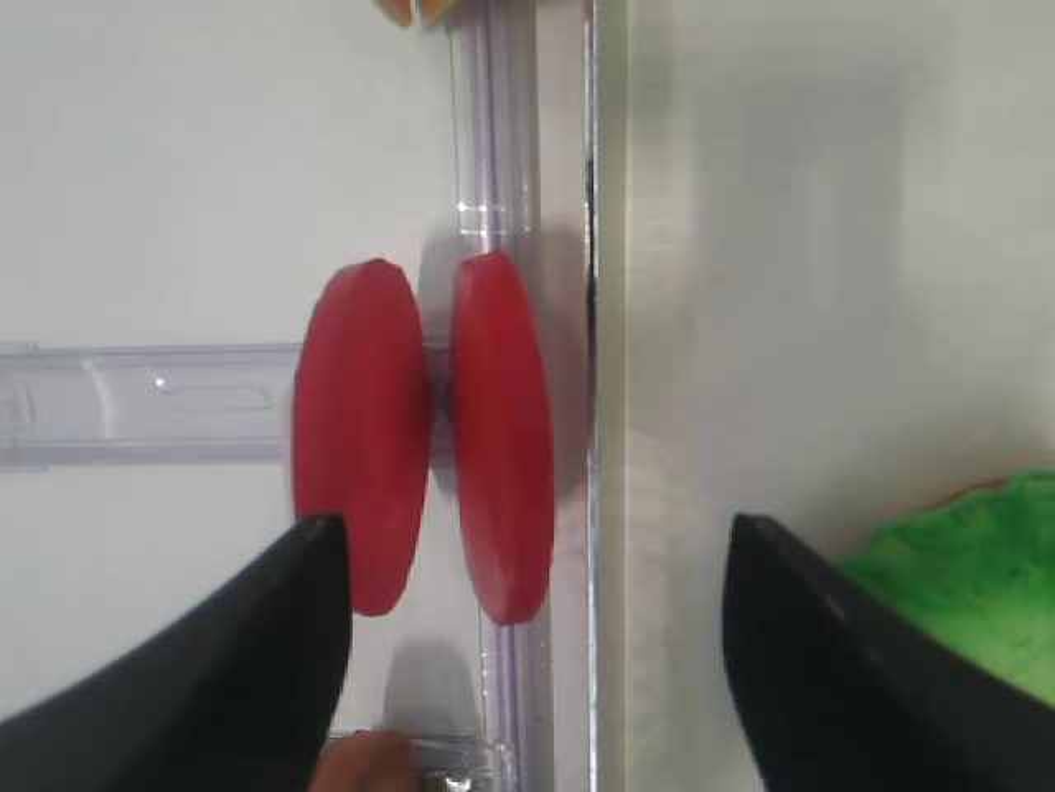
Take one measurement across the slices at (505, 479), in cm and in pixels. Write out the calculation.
Real size ≈ 7.8 cm
Endpoints: (494, 251), (513, 623)
Apparent size = √((513 - 494)² + (623 - 251)²) = 372 px
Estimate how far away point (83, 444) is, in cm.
24.4
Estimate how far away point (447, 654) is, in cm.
25.0
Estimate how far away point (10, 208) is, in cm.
23.0
